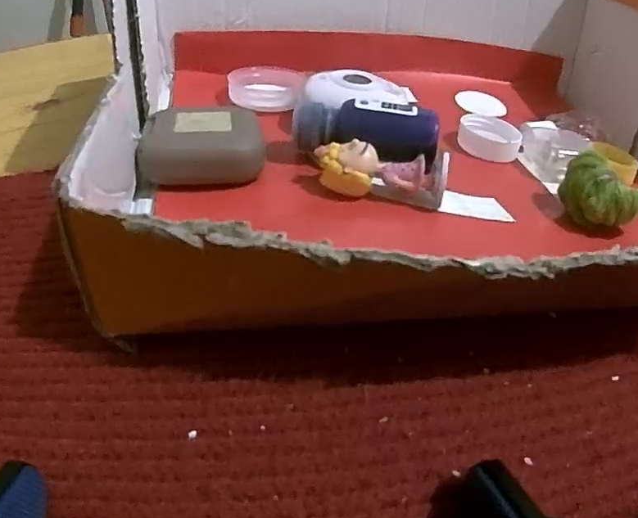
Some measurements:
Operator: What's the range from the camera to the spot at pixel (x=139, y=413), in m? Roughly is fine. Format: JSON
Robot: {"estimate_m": 0.12}
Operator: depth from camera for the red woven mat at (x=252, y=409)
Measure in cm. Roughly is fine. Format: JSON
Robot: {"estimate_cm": 12}
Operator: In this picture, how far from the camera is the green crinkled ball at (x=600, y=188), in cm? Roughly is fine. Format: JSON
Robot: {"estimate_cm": 19}
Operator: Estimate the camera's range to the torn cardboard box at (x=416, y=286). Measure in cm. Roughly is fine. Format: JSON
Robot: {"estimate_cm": 11}
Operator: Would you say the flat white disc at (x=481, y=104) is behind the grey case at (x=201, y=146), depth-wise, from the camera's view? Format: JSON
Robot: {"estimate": true}
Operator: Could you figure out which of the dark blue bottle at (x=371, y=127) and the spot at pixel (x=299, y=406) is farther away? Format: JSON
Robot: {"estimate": "dark blue bottle at (x=371, y=127)"}
